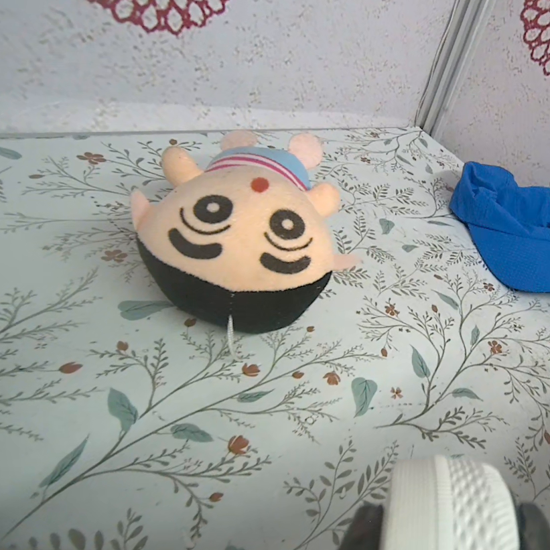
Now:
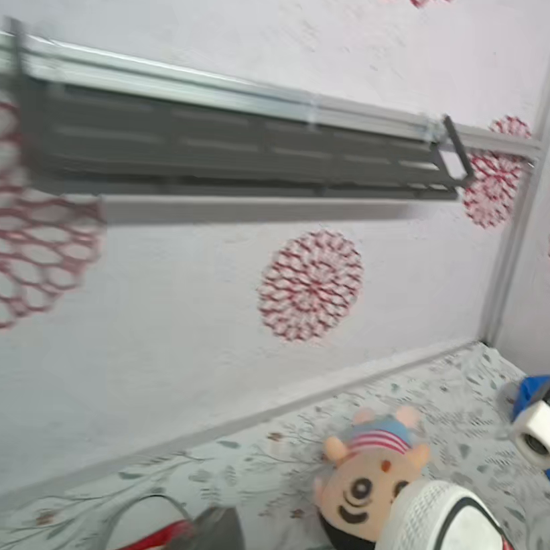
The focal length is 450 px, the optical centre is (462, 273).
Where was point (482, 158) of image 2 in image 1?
out of view
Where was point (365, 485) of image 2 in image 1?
[220, 204]
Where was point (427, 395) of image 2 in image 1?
[341, 161]
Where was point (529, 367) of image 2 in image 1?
[475, 160]
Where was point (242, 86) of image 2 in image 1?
out of view
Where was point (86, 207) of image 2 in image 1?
out of view
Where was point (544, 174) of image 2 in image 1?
out of view
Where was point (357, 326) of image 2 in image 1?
[239, 39]
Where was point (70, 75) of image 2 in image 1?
out of view
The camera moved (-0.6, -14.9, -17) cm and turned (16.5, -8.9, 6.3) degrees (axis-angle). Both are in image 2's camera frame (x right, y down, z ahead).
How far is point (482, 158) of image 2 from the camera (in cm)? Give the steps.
Same point in image 1: out of view, so can't triangulate
Depth by eye ≈ 82.6 cm
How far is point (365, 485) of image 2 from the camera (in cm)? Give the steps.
Same point in image 1: (220, 204)
Lens distortion: small, but non-square pixels can throw off triangulation
Depth by eye ≈ 48.5 cm
